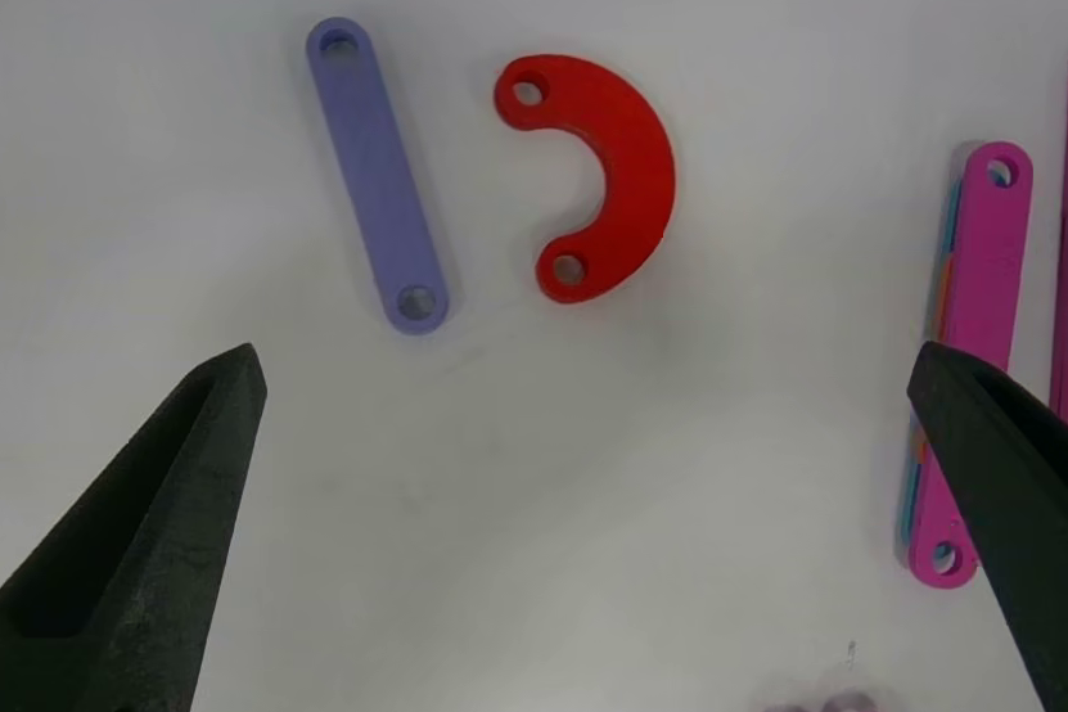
Input: Before I do anything, I need to know how wide the purple strip is.
Output: roughly 18mm
Input: Quick question, how long is the purple strip?
Output: Roughly 87mm.
Input: distance from camera to the purple strip?
Output: Looks like 221mm.
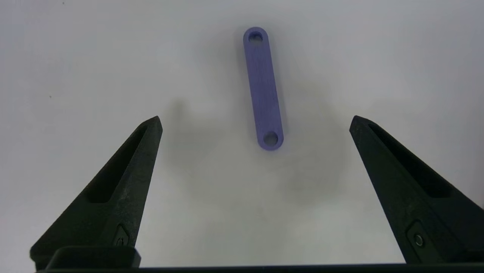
Input: distance from camera to the purple strip?
Output: Looks like 168mm.
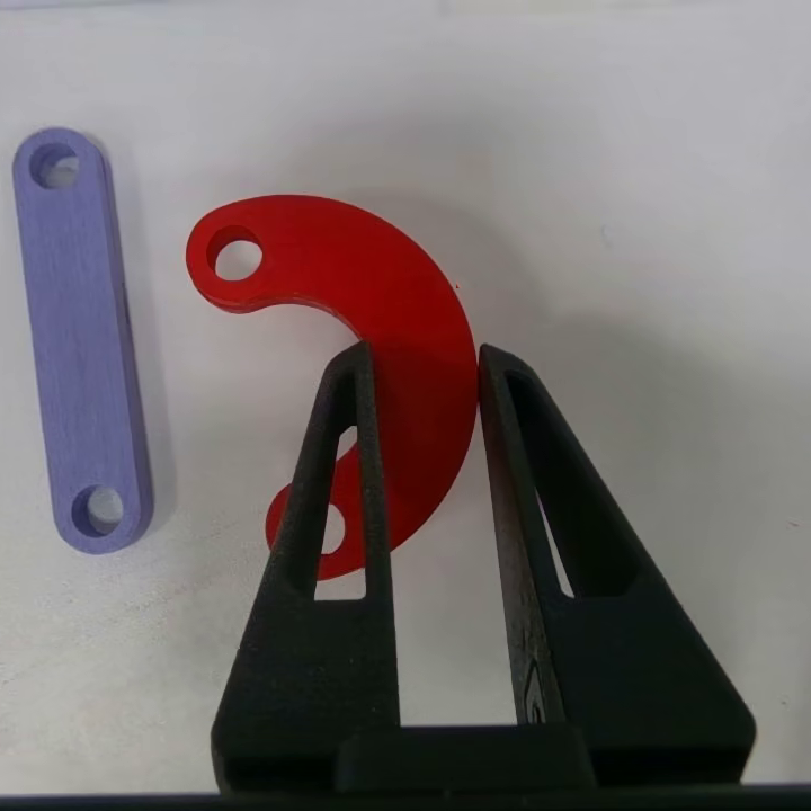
Input: distance from camera to the short purple plastic strip?
Output: Looks like 144mm.
